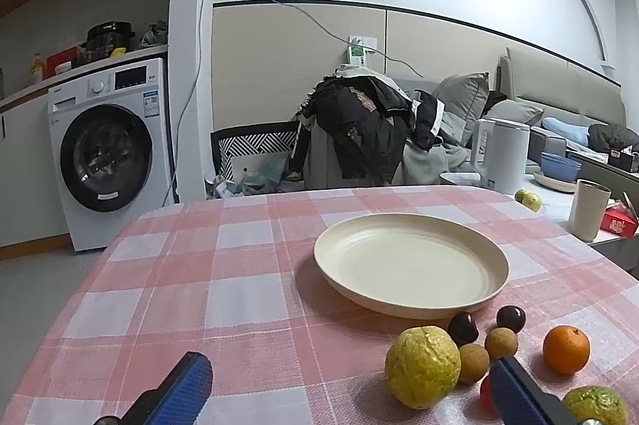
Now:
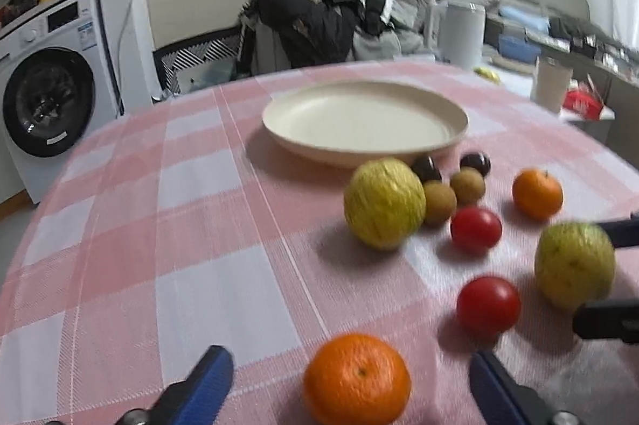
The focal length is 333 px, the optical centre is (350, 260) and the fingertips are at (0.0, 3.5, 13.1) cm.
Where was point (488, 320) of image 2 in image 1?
out of view
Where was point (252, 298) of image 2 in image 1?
out of view
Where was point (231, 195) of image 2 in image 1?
[277, 327]
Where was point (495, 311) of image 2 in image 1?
out of view
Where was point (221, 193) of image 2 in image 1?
[267, 323]
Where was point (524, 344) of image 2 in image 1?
out of view
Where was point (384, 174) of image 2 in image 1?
[426, 344]
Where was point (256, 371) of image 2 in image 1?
out of view
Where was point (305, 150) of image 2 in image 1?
[352, 295]
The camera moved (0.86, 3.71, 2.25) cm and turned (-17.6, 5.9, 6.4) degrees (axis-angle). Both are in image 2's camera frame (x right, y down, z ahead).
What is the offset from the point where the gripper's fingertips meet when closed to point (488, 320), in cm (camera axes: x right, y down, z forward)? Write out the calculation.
Match in image 1: out of view, so can't triangulate
Estimated depth ~ 16.5 cm
Right of the camera ~ 7.4 cm
Down from the camera ~ 3.2 cm
Offset = (right, down, depth) - fingertips = (7.4, 3.2, 16.5) - (0.0, 3.5, 13.1) = (7.4, -0.3, 3.4) cm
Between the fingers? no
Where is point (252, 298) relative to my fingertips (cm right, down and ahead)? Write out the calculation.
Match in image 1: out of view, so can't triangulate
Estimated depth ~ 20.3 cm
Right of the camera ~ -6.1 cm
Down from the camera ~ 2.4 cm
Offset = (right, down, depth) - fingertips = (-6.1, 2.4, 20.3) - (0.0, 3.5, 13.1) = (-6.1, -1.1, 7.2) cm
Between the fingers? no
